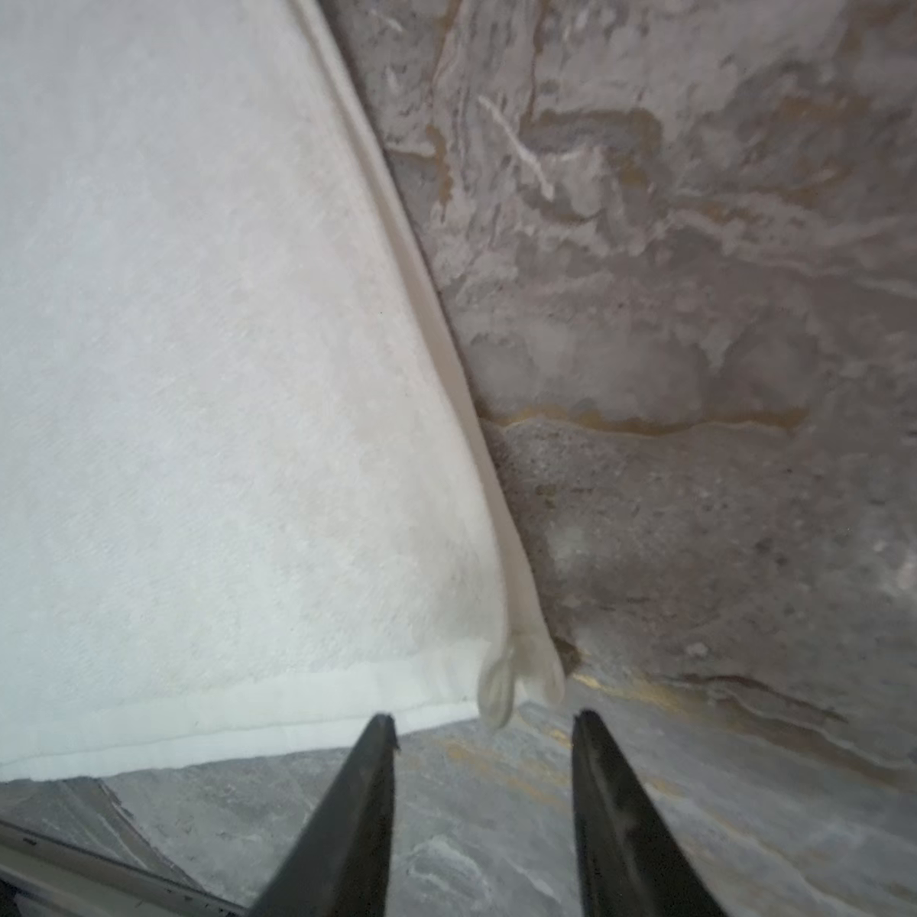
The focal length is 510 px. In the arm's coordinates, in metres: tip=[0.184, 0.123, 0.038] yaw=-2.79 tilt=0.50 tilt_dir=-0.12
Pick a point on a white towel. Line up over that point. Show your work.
White towel: at (123, 374)
Where the gripper would land: (524, 664)
Error right in the picture: about -0.111 m
Error up in the picture: about 0.057 m
Picture right, in the arm's axes = (cos(yaw), sin(yaw)) = (cos(-2.79), sin(-2.79)) = (-0.939, -0.344)
Picture up, in the arm's axes = (-sin(yaw), cos(yaw)) = (0.344, -0.939)
Move = error right * picture right + error up * picture up = -0.111 * (-0.939, -0.344) + 0.057 * (0.344, -0.939) = (0.124, -0.015) m
Target = tip + move = (0.184, 0.123) + (0.124, -0.015) = (0.308, 0.108) m
Length of the move = sqrt(0.124^2 + (-0.015)^2) = 0.125 m
Lined up before the move (within 0.02 m)? 0.125 >= 0.02, so no
